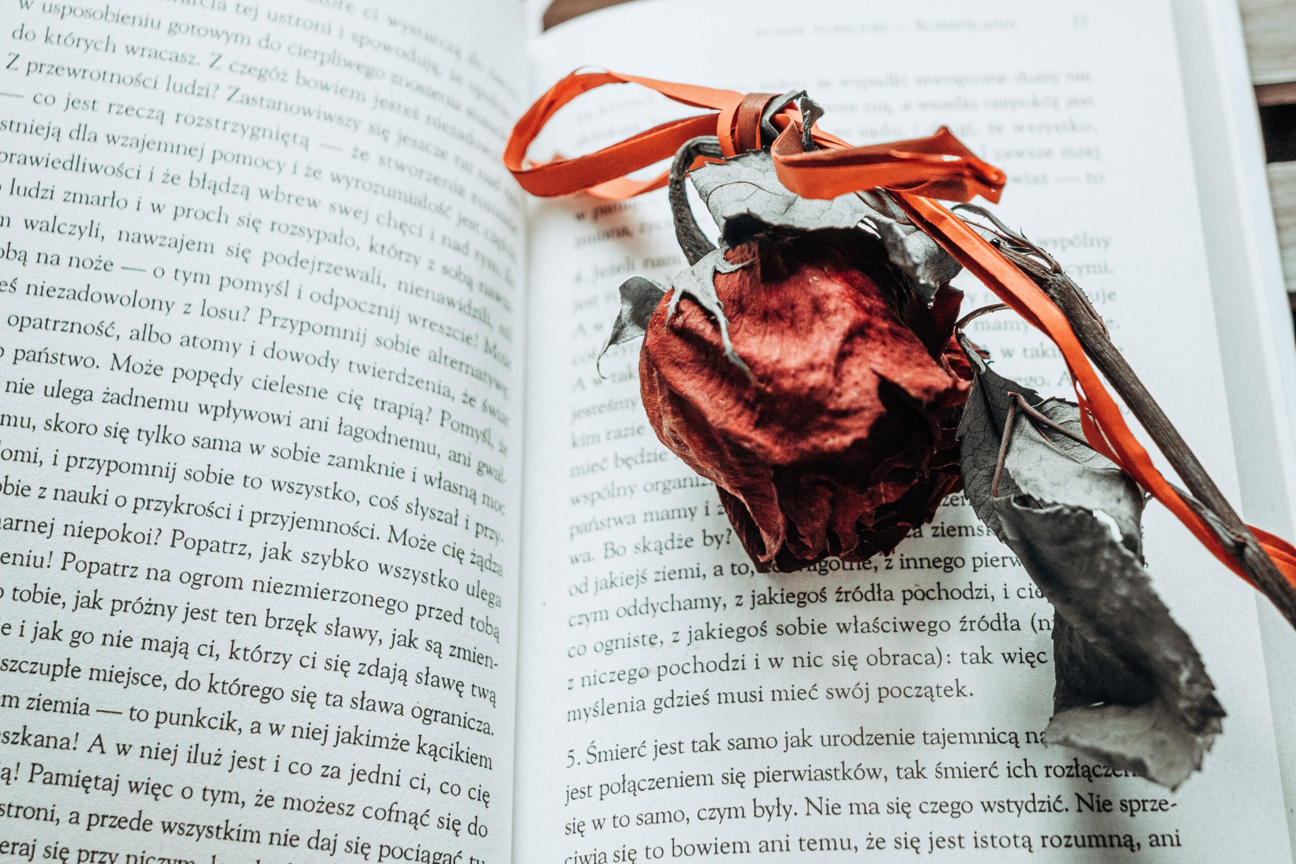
Q1. Estimate the distance that separates the rose bud at (804, 371) and the ribbon knot at (737, 137). Report lengths in centimeters. No need to be exact. Return JSON.
A1. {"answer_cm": 5}

Q2. distance from camera to the rose bud (centimeters)? No need to be exact. Return JSON.
A2. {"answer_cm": 17}

Q3. How far does the camera sit from the surface at (1292, 55) (centimeters)? No need to be exact. Return JSON.
A3. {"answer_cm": 24}

Q4. How far are the surface at (305, 203) and the dried leaf at (1088, 587) from each other (centimeters)? No need to be exact. Return JSON.
A4. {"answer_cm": 15}

Q5. Range to the dried leaf at (1088, 587) (centimeters)? No need to be exact. Return JSON.
A5. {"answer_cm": 17}

Q6. Answer this for the image: the surface at (305, 203) closer to the camera than the surface at (907, 205)? Return JSON.
A6. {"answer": false}

